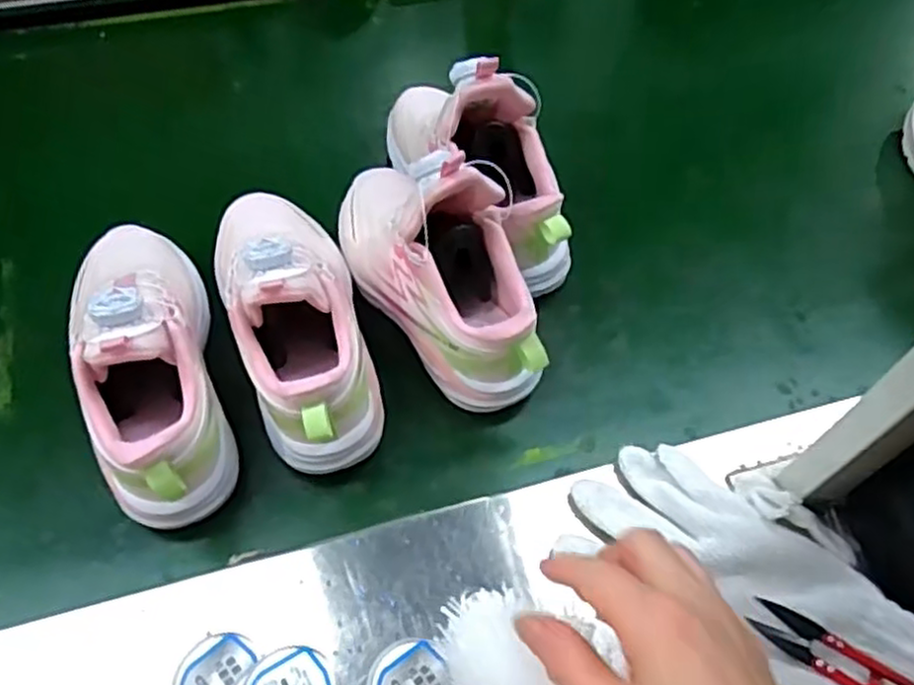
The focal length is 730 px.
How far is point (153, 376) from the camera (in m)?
0.416
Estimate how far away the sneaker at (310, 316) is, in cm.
46.2
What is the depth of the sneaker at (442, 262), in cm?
48.7
